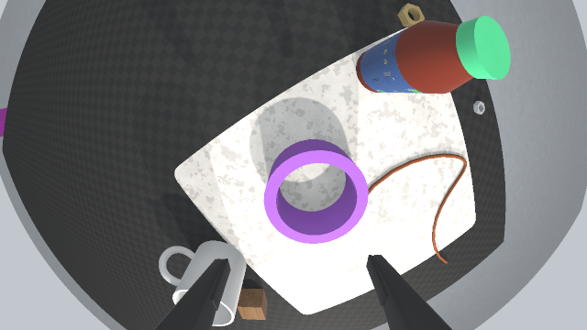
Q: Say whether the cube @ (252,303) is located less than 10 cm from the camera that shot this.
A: No
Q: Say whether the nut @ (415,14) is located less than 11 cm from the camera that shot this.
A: No
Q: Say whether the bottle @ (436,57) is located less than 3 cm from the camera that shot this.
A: No
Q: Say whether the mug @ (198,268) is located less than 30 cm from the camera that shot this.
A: Yes
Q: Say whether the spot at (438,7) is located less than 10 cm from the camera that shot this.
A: No
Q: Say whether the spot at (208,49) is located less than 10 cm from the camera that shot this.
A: No
